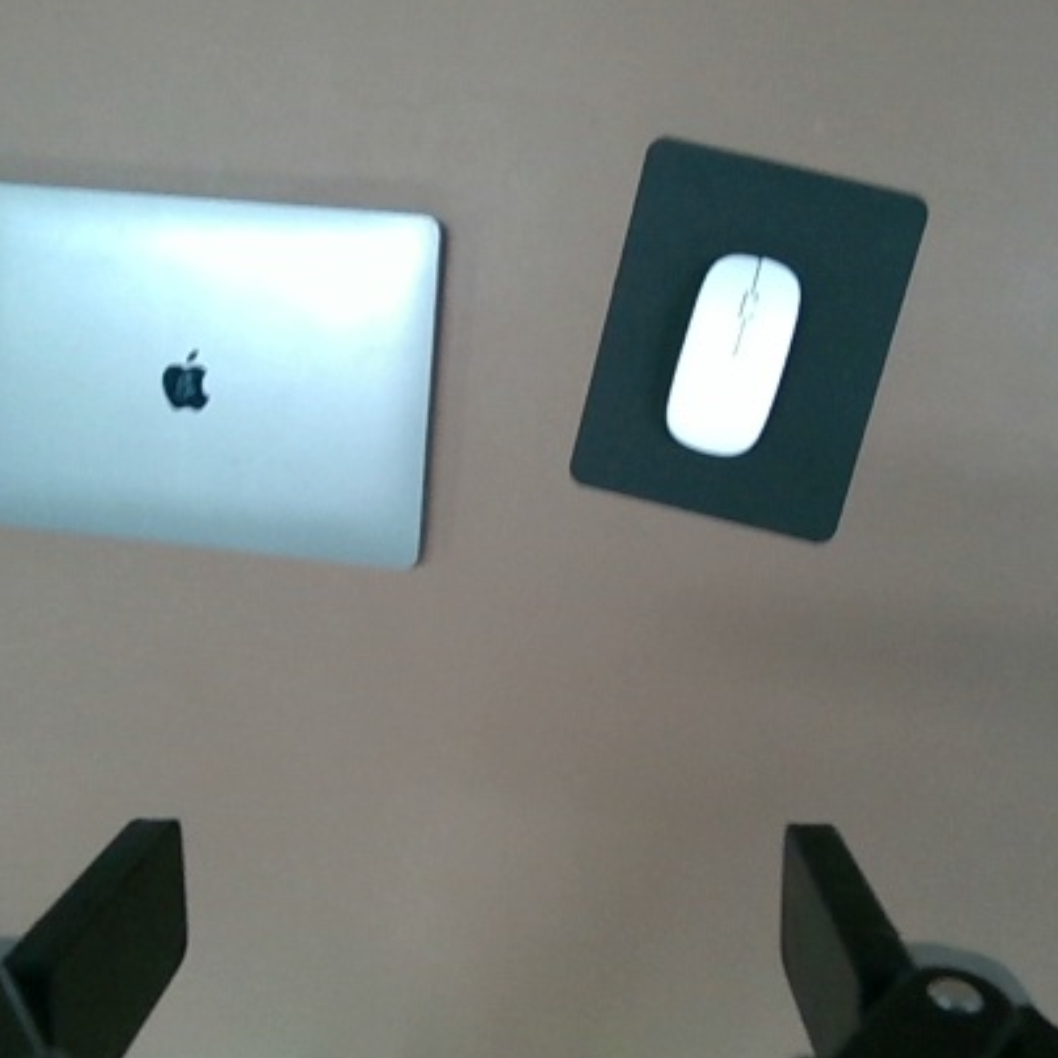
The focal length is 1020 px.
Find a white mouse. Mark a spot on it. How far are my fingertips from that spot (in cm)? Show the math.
Where the fingertips would meet: pixel (482, 876), depth ≈ 16.4 cm
White mouse: pixel (733, 355), depth ≈ 57.6 cm
Ahead = object depth − fingertip depth = 57.6 − 16.4 = 41.2 cm
Right of the fingertips ≈ 11.6 cm
Down from the fingertips ≈ -13.9 cm
Distance = √(ahead² + right² + down²) = √(41.2² + 11.6² + (-13.9)²) = 45.0 cm
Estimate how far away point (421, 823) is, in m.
0.66
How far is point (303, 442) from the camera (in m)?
0.62
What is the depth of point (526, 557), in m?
0.63
